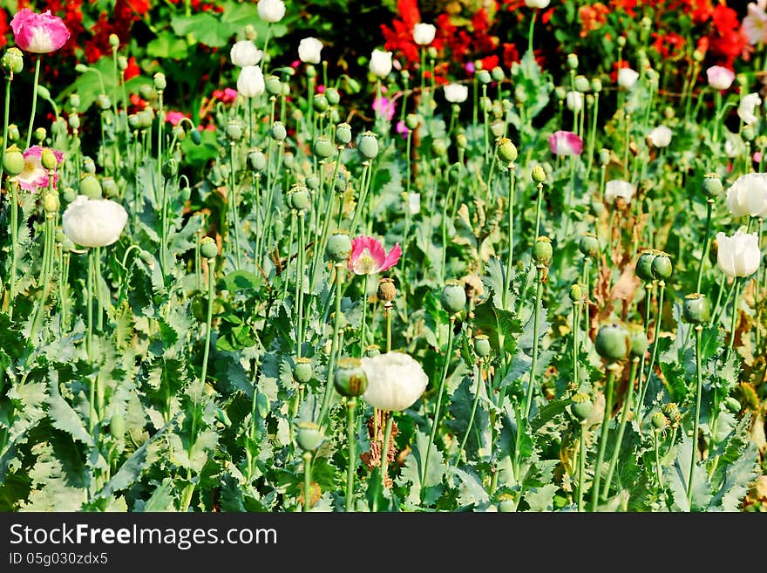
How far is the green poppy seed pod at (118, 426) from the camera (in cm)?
333.2
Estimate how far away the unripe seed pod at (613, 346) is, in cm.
312.4
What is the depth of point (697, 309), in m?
3.38
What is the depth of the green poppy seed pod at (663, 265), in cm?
335.9
